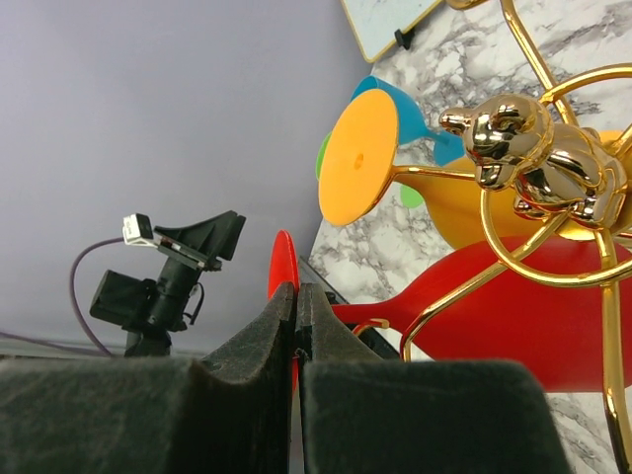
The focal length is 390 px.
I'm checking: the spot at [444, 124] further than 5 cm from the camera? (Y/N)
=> Y
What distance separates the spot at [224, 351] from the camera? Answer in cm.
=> Maybe 8.2 cm.
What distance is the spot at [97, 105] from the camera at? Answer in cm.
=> Approximately 73.1 cm.
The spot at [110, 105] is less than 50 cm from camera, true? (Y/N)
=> N
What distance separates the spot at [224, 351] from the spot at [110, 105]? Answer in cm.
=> Around 80.9 cm, point to point.
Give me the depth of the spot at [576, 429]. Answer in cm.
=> Looks like 36.0 cm.
